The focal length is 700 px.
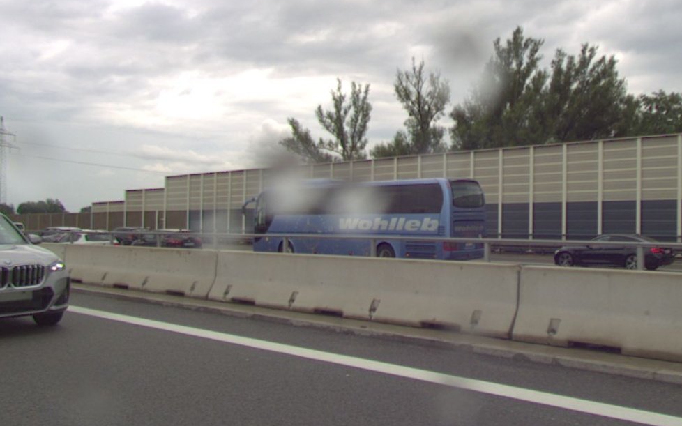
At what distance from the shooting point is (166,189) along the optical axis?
64421 millimetres

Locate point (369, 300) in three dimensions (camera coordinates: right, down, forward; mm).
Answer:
(404, 1149, 9372)

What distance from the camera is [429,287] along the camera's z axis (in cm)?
869

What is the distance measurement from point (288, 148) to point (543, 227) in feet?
142

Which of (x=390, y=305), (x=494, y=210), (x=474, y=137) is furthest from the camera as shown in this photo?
(x=474, y=137)

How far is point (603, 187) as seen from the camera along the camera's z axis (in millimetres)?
34170

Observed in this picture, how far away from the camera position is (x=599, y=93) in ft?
193

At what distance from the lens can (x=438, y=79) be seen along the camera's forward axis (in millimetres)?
62770

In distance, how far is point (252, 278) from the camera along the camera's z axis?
11270 mm

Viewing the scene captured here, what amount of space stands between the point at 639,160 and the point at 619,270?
28617mm

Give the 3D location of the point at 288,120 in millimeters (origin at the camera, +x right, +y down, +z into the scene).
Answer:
(-5704, -10005, 77845)

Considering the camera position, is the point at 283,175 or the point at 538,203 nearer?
the point at 538,203

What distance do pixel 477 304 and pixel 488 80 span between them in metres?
64.3

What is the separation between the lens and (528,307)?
25.1ft

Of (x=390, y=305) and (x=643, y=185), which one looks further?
(x=643, y=185)

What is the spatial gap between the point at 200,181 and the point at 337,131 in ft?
60.9

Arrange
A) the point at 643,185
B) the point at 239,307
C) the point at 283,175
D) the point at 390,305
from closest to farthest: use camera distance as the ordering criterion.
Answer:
1. the point at 390,305
2. the point at 239,307
3. the point at 643,185
4. the point at 283,175

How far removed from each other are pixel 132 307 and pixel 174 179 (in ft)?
173

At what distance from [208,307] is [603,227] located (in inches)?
1070

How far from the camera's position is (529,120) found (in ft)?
210

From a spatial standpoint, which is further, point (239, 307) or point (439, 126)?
point (439, 126)

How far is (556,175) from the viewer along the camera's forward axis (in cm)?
3610

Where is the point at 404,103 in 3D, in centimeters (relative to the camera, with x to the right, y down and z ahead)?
(591, -966, 6298)
